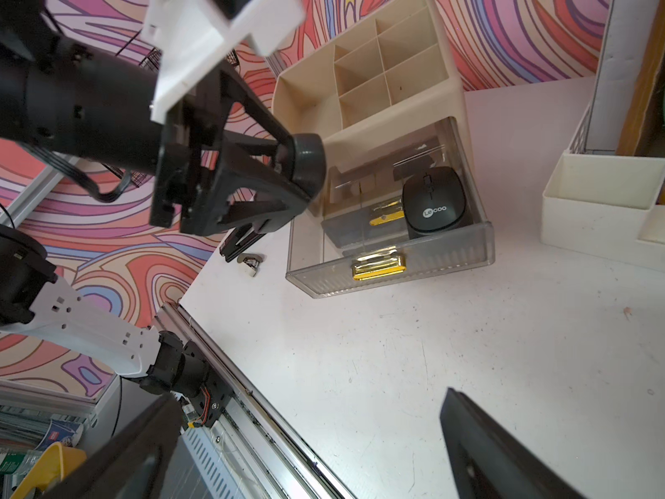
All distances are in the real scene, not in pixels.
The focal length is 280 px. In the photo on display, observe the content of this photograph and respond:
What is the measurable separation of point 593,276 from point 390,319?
0.25m

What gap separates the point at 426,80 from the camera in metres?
0.31

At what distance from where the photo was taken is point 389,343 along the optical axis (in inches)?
16.72

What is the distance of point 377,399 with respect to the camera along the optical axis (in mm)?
393

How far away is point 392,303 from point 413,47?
0.33 meters

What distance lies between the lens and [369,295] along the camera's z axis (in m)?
0.48

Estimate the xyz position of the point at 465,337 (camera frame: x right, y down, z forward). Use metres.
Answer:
(0.175, 0.110, 0.385)

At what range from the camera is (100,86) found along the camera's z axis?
0.14 m

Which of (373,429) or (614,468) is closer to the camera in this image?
(614,468)

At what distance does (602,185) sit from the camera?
0.36 m

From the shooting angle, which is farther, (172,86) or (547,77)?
(547,77)

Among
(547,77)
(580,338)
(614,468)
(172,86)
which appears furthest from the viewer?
(547,77)

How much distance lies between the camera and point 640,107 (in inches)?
11.19

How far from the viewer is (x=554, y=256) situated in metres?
0.39

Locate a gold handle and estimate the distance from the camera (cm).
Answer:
(378, 263), 27.0 cm

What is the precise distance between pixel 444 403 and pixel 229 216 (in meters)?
0.17

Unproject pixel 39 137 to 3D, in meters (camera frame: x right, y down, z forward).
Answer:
(-0.159, -0.056, 0.141)

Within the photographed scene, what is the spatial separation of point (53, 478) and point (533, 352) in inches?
36.19
